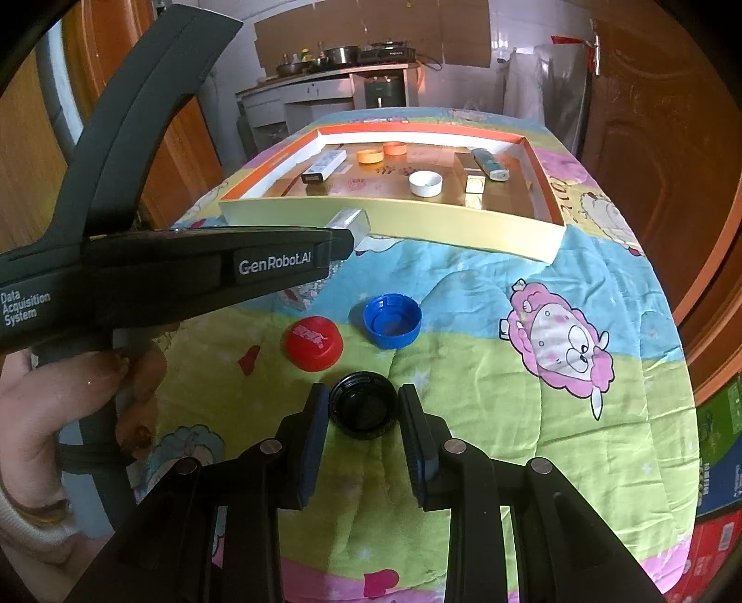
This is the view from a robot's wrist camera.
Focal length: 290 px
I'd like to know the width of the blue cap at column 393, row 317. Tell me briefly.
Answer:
Approximately 1.2 in.
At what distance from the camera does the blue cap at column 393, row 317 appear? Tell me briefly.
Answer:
6.3 in, roughly.
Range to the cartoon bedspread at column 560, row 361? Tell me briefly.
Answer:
5.1 in, roughly.
